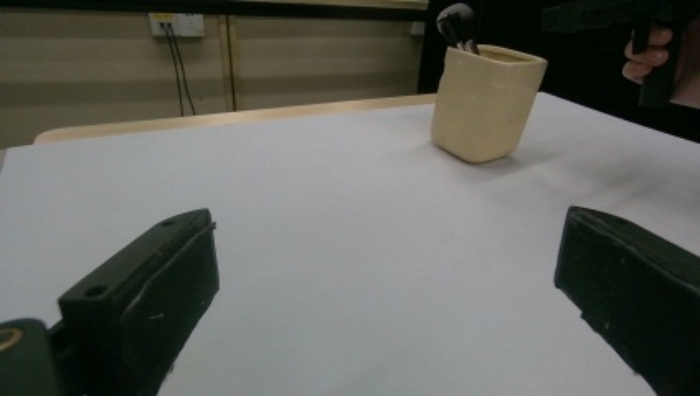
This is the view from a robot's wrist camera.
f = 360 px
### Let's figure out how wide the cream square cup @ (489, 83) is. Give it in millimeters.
Roughly 96 millimeters.

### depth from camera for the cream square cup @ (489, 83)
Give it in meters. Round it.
Roughly 0.34 meters.

